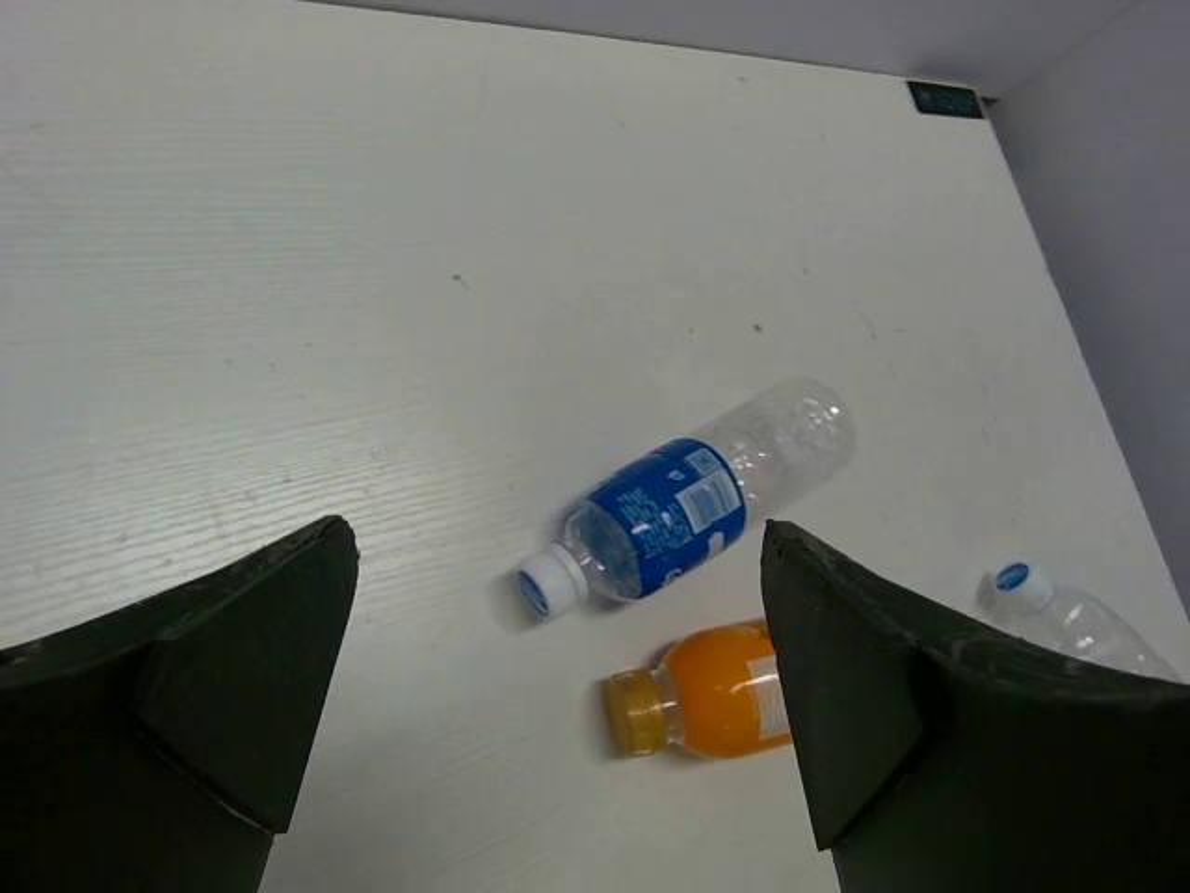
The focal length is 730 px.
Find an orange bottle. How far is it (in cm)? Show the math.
Location: (713, 702)
Endpoints: (682, 640), (706, 756)
Size in the image = sqrt((706 - 682)^2 + (756 - 640)^2) = 118 px
Physical size ≈ 5.5 cm
Distance = focal length * physical size / size in the image = 730 * 5.5 / 118 = 34.0 cm
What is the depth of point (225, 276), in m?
0.339
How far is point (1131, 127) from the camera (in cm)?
65.6
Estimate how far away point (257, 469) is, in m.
0.325
